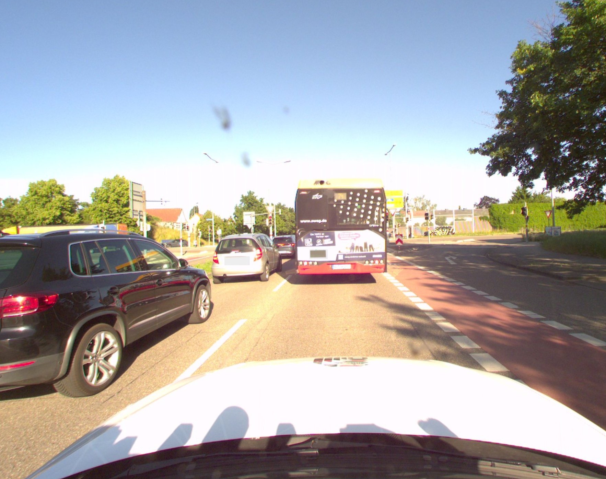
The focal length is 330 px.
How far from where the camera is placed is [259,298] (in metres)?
8.06

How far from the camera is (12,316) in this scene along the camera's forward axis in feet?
10.2

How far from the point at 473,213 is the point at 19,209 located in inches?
3101

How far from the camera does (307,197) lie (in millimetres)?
9218

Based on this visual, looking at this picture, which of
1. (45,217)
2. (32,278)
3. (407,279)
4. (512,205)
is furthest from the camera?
(512,205)

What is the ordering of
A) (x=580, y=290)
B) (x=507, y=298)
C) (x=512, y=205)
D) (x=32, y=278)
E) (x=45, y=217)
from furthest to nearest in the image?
(x=512, y=205) → (x=45, y=217) → (x=580, y=290) → (x=507, y=298) → (x=32, y=278)

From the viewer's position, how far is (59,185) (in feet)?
208

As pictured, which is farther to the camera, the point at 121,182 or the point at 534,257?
the point at 121,182

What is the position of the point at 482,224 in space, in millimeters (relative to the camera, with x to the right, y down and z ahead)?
(35397, -2798, 61882)

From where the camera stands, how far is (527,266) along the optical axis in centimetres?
1161

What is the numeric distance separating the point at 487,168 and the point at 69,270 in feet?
49.2

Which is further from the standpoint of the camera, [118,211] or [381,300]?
[118,211]

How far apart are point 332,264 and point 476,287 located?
12.7 feet

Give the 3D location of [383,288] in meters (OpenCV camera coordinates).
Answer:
(2.19, 1.29, 8.71)

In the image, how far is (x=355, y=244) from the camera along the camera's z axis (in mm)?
9043

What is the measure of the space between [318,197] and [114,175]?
203 feet

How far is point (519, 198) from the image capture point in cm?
7054

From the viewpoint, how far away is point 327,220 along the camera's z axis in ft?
30.0

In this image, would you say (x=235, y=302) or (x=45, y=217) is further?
(x=45, y=217)

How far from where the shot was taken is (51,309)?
3170 millimetres

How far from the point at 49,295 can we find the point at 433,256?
18335 millimetres

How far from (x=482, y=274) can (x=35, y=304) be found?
11408 mm

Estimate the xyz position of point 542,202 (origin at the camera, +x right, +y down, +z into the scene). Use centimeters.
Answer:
(4759, -715, 6113)
